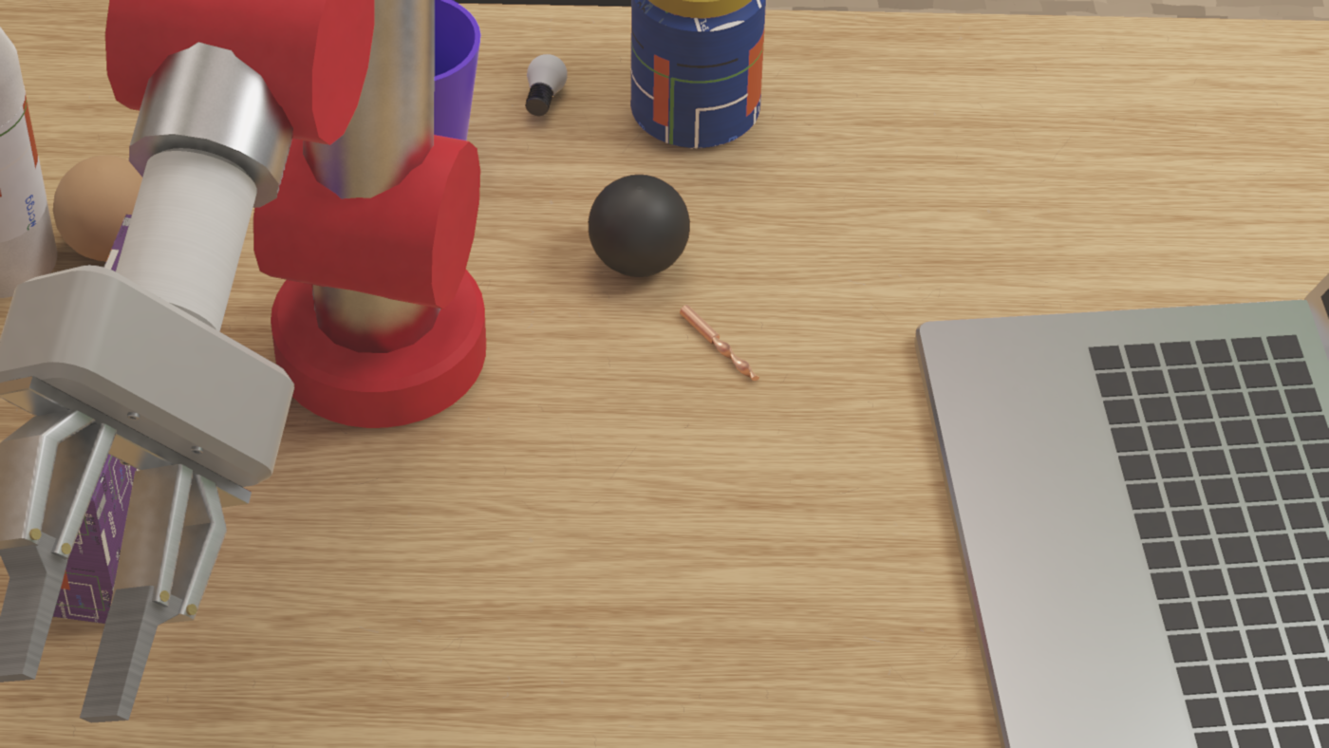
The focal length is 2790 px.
**Estimate the distance from the camera to the ball seen at 639,225.
Options: 5.67 m | 1.47 m | 2.88 m | 11.15 m**
1.47 m

**How far is the laptop seen at 1143,519 from where the picture was taken?
Options: 4.80 m | 2.57 m | 1.38 m**
1.38 m

**In terms of depth, which comes first from the camera: the surface at 1258,457 or the surface at 243,174?
Options: the surface at 1258,457 | the surface at 243,174**
the surface at 243,174

**Please compare the surface at 37,369 and the surface at 1027,604 and say which is nearer to the camera.
Options: the surface at 1027,604 | the surface at 37,369**
the surface at 37,369

**Work out how far the laptop seen at 1143,519 is from the ball seen at 639,225.
Options: 0.19 m | 0.12 m | 0.30 m**
0.30 m

**How far is it from the surface at 1258,457 over to the surface at 653,248?
Options: 0.18 m | 0.10 m | 0.33 m**
0.33 m

**Let me know the depth of the surface at 1072,527.
Options: 1.38 m | 2.79 m | 0.68 m**
1.38 m

